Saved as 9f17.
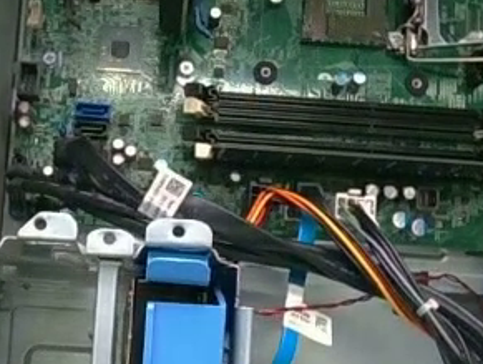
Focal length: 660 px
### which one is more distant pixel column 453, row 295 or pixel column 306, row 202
Pixel column 453, row 295

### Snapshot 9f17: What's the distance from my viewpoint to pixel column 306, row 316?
Roughly 27.0 cm

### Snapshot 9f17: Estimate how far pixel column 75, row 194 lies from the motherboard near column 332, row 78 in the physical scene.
Roughly 14.5 cm

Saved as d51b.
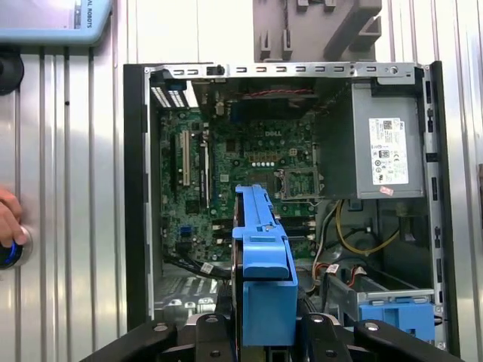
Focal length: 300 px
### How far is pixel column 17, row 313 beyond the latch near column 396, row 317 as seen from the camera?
Roughly 14.6 cm

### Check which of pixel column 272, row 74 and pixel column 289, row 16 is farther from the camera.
Pixel column 289, row 16

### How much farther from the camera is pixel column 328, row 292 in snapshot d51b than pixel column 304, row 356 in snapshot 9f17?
9.3 cm

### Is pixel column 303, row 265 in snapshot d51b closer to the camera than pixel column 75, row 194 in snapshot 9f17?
No

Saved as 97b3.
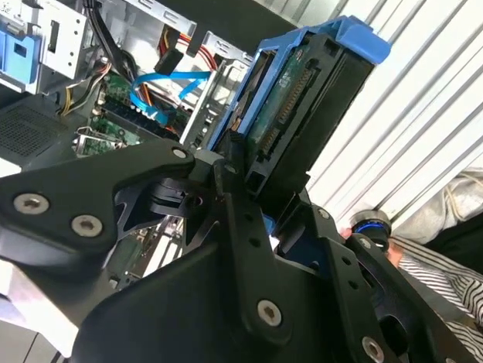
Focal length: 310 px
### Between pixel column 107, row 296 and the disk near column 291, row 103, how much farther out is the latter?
Roughly 5.7 cm

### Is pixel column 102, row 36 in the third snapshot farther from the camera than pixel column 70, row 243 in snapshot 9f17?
Yes

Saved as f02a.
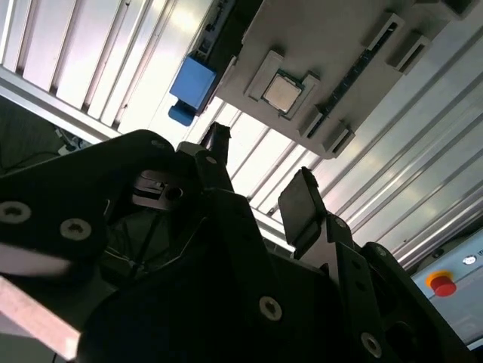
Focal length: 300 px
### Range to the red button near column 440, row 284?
Roughly 41.3 cm

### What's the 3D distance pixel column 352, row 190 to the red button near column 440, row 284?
Roughly 18.3 cm

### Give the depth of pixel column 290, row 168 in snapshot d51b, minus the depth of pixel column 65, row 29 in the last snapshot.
16.2 cm

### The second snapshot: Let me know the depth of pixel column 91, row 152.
Roughly 49.6 cm

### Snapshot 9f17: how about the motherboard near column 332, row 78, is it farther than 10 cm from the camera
Yes

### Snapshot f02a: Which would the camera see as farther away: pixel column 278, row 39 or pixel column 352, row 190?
Pixel column 352, row 190

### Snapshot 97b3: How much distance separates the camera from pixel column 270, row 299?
Roughly 6.6 cm

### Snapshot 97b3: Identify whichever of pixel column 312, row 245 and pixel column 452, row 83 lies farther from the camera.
Pixel column 452, row 83

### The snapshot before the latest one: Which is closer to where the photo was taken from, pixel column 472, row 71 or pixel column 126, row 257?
Pixel column 472, row 71

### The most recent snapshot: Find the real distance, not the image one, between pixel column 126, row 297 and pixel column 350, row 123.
Roughly 34.1 cm

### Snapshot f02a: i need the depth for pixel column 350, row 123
Roughly 35.1 cm

